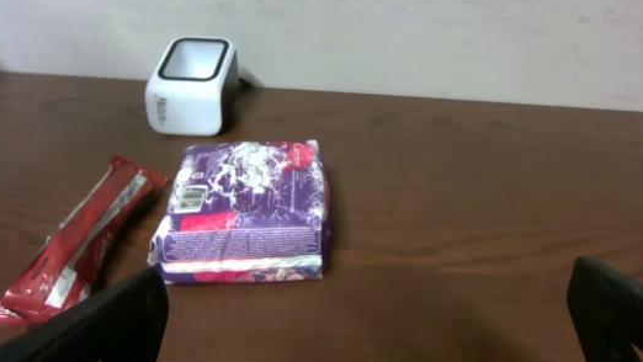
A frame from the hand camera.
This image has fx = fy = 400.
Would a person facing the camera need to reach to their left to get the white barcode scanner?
No
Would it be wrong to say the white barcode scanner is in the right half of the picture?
Yes
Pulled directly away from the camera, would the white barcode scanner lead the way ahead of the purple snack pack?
Yes
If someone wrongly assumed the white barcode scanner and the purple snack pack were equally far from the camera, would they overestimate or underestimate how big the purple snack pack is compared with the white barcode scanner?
Overestimate
